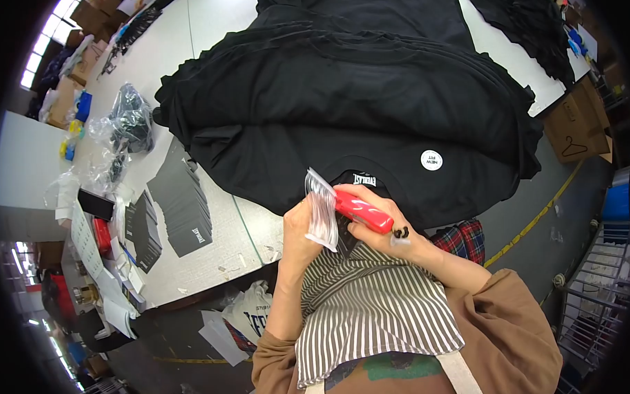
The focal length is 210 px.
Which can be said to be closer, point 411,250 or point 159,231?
point 411,250

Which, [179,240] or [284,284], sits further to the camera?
[179,240]

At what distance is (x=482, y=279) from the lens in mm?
266

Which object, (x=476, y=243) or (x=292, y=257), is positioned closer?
(x=292, y=257)

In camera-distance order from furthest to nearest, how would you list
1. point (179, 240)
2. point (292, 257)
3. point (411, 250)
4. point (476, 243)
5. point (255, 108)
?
point (476, 243)
point (179, 240)
point (255, 108)
point (292, 257)
point (411, 250)

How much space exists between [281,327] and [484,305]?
345mm

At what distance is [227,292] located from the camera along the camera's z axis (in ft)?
4.005

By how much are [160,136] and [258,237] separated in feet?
1.390

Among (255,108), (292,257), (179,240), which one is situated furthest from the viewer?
(179,240)

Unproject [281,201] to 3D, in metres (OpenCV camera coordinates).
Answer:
(-0.058, 0.008, 0.366)

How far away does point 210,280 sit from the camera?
417mm

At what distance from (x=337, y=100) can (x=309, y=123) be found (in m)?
0.067

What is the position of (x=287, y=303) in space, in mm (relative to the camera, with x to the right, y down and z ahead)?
(-46, 175, 319)

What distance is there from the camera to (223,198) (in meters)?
0.422

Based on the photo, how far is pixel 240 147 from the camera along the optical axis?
35.7 centimetres

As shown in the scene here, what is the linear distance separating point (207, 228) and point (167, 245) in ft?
0.535

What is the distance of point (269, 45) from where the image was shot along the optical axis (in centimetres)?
30.3

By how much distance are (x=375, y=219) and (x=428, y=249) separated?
0.331ft

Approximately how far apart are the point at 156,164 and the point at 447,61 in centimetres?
72.8

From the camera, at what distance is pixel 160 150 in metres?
0.479

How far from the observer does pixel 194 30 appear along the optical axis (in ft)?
1.670

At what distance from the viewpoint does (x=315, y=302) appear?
0.498 m

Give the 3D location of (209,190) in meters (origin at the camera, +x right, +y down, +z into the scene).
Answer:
(-0.233, -0.014, 0.428)
